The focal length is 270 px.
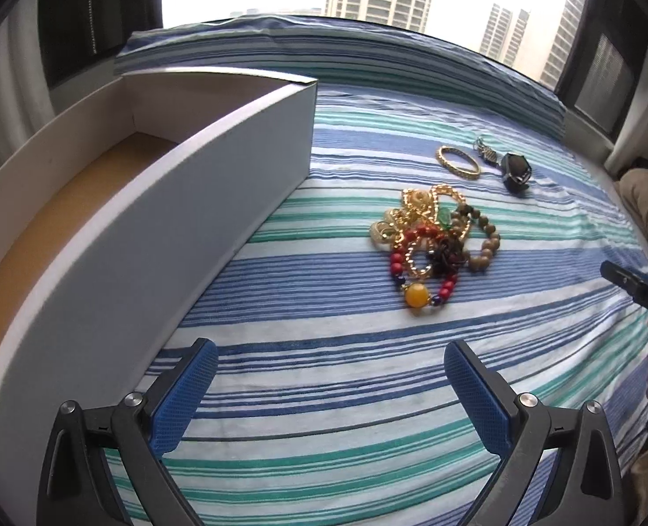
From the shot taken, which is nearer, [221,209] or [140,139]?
[221,209]

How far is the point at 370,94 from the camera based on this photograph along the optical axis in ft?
1.411

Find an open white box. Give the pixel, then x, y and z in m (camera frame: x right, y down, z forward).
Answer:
(155,219), at (-0.080, -0.021, 0.111)

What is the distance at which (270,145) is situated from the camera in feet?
0.581

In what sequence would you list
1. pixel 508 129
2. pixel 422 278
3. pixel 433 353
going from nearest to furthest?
pixel 433 353 < pixel 422 278 < pixel 508 129

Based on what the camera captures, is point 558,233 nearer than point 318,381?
No

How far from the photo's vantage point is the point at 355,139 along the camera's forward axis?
1.054 ft

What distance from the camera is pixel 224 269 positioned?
0.194 m

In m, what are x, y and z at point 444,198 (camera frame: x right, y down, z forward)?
(0.130, -0.070, 0.271)

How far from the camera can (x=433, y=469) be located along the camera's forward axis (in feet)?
0.403

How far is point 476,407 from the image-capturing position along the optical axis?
0.075 meters

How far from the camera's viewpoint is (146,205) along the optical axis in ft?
0.332

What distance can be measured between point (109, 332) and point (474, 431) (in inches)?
8.94

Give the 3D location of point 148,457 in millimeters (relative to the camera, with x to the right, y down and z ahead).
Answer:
(-43, 47, 43)

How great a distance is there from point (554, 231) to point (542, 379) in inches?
8.90

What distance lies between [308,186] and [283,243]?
0.246ft

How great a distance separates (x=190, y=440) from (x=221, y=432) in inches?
0.84

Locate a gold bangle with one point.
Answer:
(458, 162)

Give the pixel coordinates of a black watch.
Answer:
(515, 174)

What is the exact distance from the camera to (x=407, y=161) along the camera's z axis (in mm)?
303
